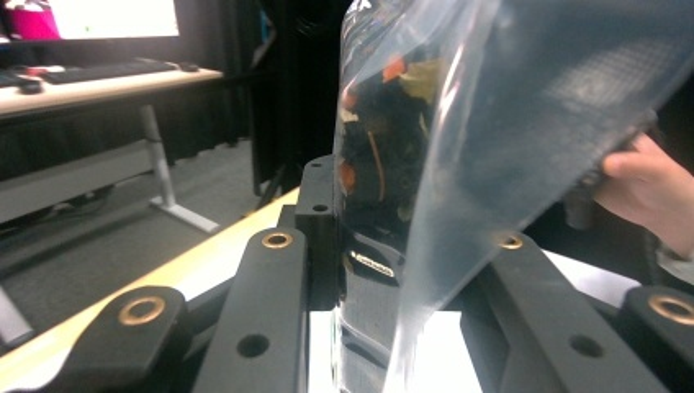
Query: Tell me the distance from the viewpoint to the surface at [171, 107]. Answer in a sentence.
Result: From the viewpoint of this photo, the surface at [171, 107] is 209 centimeters away.
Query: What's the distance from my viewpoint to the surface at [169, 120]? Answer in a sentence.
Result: The surface at [169, 120] appears at a camera distance of 211 centimeters.
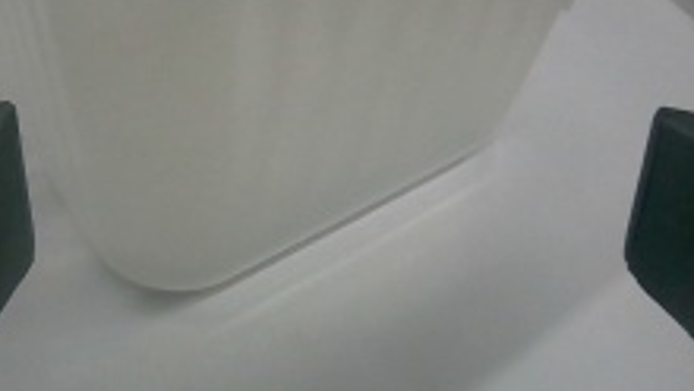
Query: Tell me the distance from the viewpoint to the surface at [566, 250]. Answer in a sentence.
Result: From the viewpoint of this photo, the surface at [566, 250] is 19 centimeters away.
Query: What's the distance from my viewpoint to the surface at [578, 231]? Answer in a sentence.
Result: The surface at [578, 231] appears at a camera distance of 20 centimeters.
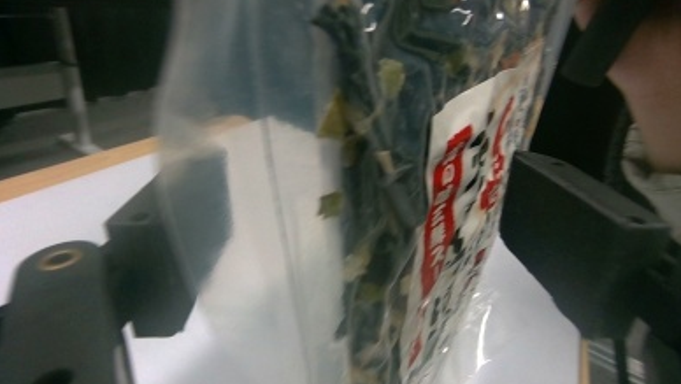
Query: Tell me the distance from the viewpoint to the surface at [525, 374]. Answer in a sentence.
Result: From the viewpoint of this photo, the surface at [525, 374] is 29 centimeters away.
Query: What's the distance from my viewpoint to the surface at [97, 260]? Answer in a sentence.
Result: The surface at [97, 260] appears at a camera distance of 6 centimeters.
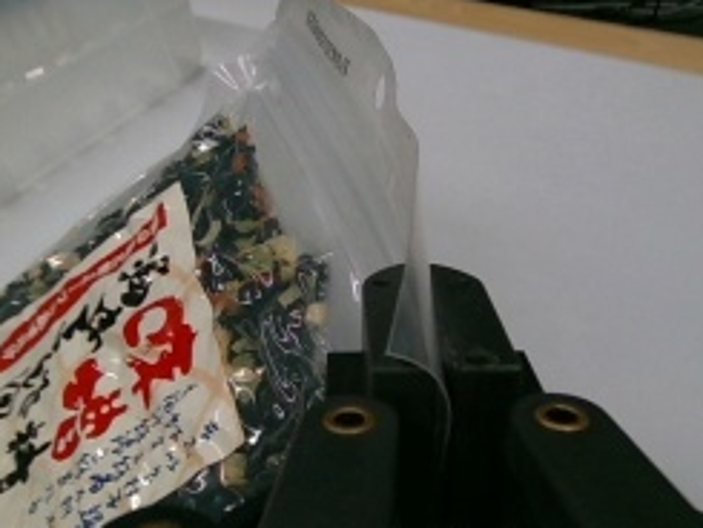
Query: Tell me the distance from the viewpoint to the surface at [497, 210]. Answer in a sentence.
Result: From the viewpoint of this photo, the surface at [497, 210] is 28 centimeters away.
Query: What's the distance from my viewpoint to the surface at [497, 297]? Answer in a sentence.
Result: The surface at [497, 297] appears at a camera distance of 24 centimeters.
